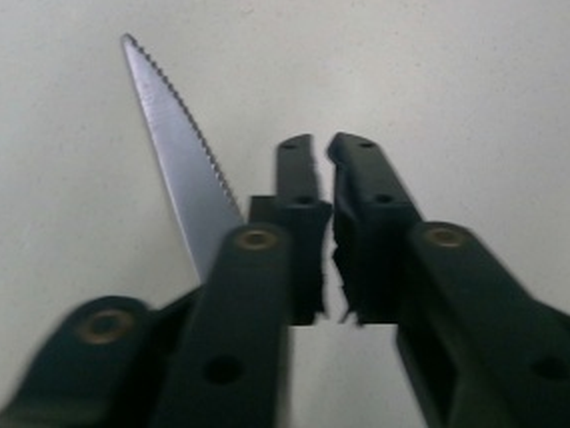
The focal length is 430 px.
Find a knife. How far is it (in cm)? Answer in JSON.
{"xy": [175, 143], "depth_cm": 13.8}
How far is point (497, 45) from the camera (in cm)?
16.1
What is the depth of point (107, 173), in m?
0.135
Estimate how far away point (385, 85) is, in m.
0.152
